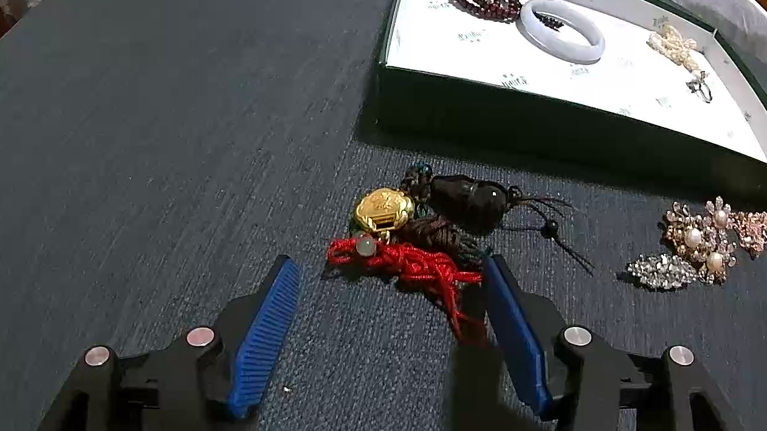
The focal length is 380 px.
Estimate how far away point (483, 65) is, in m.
0.209
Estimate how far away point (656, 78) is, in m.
0.234
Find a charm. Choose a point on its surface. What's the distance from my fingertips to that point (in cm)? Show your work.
Where the fingertips would meet: at (390, 268), depth ≈ 13.1 cm
Charm: at (385, 209), depth ≈ 13.3 cm
Forward = object depth − fingertip depth = 13.3 − 13.1 = 0.2 cm
Right of the fingertips ≈ -0.2 cm
Down from the fingertips ≈ -2.1 cm
Distance = √(forward² + right² + down²) = √(0.2² + (-0.2)² + (-2.1)²) = 2.1 cm
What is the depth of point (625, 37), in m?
0.268
